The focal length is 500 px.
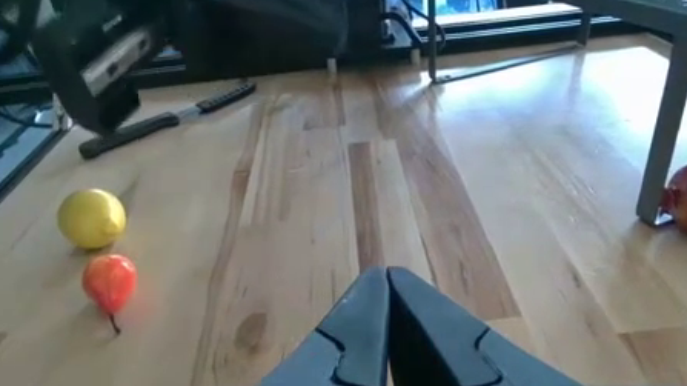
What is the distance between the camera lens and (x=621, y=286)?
0.943 feet

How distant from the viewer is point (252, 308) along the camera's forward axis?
0.303 metres

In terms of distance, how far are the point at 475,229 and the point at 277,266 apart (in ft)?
0.453

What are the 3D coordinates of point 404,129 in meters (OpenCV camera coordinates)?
(0.060, -0.061, 0.484)

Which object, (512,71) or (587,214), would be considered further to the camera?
(512,71)

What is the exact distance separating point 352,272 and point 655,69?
1.488 ft

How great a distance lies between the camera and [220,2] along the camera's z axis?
231mm

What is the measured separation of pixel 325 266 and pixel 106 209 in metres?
0.165

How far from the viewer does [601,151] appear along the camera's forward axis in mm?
415

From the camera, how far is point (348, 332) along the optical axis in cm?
7.2

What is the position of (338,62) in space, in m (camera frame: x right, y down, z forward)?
(-0.006, -0.171, 0.657)

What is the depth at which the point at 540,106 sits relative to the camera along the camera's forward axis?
498 millimetres

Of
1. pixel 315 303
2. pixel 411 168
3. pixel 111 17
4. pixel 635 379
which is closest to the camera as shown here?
pixel 111 17

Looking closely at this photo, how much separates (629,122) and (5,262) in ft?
1.750

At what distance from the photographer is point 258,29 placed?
0.240 meters

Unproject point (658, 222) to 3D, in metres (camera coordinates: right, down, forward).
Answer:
(0.209, 0.019, 0.327)

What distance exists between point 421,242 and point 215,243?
147mm

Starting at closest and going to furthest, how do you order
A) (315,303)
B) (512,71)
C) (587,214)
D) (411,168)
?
(315,303)
(587,214)
(411,168)
(512,71)

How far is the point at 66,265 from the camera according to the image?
14.08 inches

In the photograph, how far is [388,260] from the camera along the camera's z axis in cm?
32.7

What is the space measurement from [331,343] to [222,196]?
36.1 cm

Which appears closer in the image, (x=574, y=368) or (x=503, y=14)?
(x=574, y=368)

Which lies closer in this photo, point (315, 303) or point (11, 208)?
point (315, 303)
